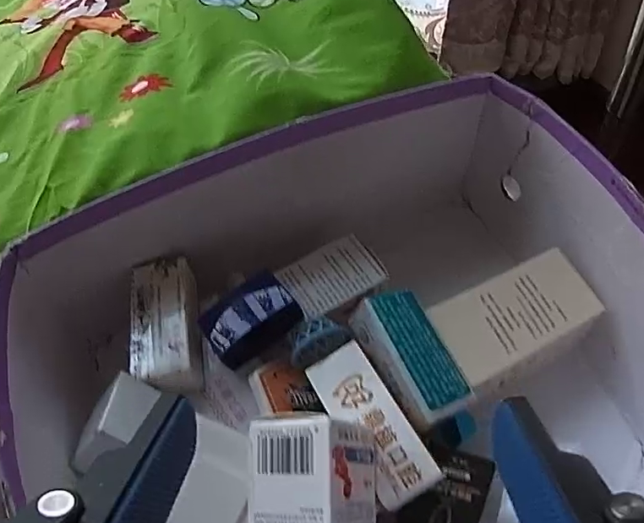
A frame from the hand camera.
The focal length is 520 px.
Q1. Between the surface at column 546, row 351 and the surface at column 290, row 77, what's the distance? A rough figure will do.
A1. About 0.22 metres apart.

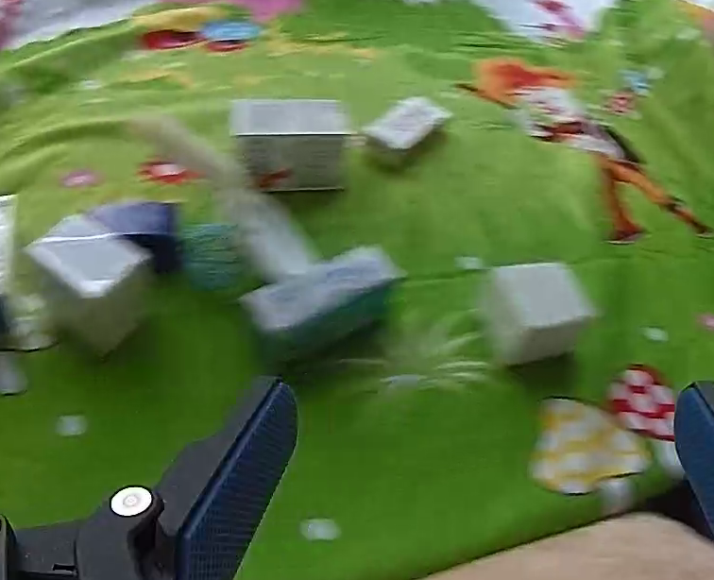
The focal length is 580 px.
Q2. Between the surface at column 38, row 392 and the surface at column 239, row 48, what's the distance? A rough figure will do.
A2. About 0.33 metres apart.

